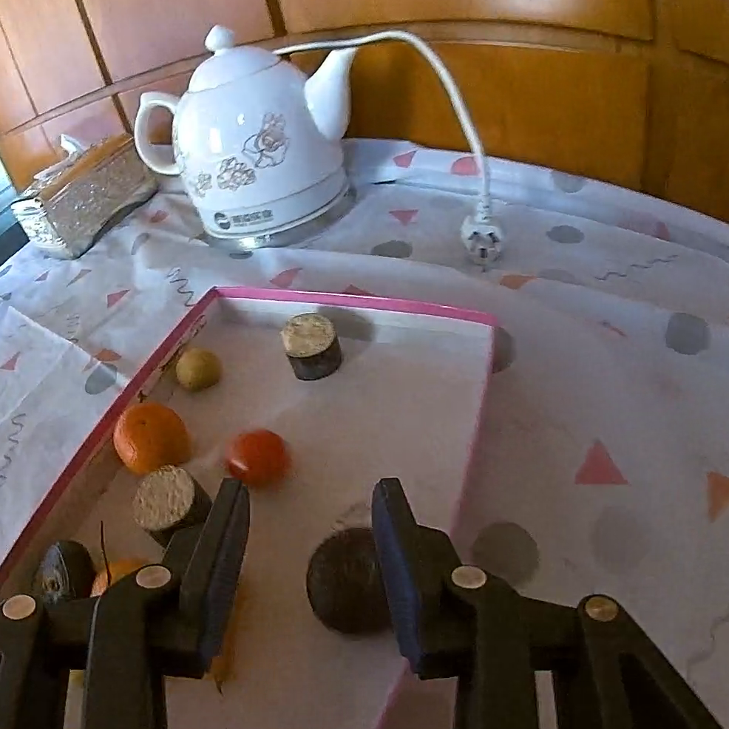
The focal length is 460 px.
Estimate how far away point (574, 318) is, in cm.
23.8
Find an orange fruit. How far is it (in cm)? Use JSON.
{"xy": [148, 432], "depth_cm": 21.7}
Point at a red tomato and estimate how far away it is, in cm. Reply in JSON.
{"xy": [259, 458], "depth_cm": 20.9}
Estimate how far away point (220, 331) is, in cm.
30.4
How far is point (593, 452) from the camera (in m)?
0.189
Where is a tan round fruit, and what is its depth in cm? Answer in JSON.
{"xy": [198, 368], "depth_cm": 26.1}
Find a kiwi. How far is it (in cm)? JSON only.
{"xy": [346, 591], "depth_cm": 15.0}
